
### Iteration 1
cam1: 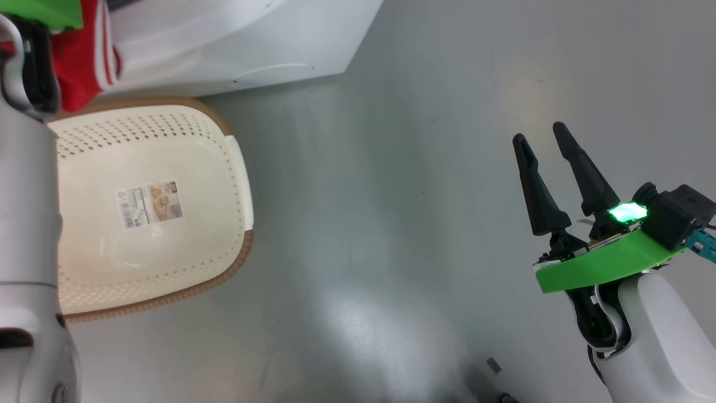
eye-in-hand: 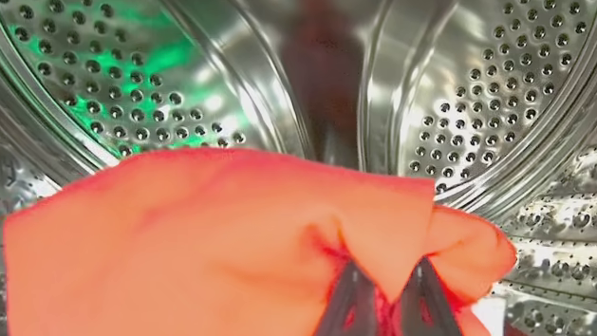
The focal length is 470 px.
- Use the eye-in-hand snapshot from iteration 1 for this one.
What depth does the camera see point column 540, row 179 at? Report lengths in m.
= 0.372

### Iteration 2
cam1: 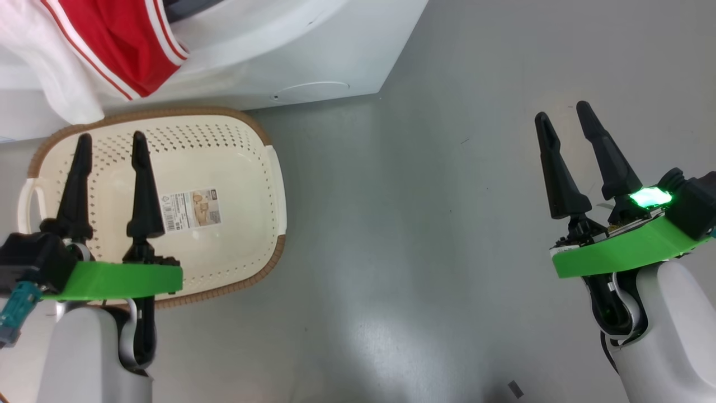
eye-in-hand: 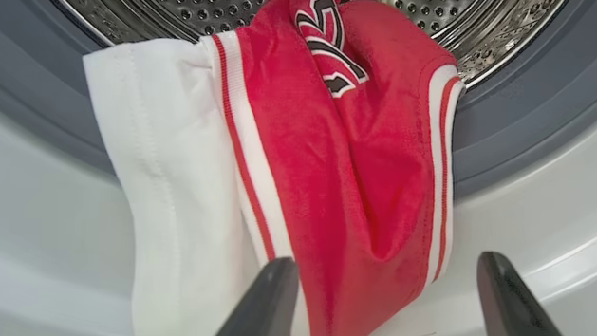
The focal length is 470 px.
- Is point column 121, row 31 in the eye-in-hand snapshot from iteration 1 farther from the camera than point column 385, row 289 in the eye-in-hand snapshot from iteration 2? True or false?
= True.
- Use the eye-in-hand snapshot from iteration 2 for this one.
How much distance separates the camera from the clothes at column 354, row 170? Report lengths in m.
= 0.179
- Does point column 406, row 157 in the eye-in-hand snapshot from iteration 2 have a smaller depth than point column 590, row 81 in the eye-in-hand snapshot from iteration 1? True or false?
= True.
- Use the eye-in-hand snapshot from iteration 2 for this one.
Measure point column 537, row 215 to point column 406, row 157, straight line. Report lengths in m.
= 0.096
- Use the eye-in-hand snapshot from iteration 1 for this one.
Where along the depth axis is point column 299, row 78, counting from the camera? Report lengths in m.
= 0.360
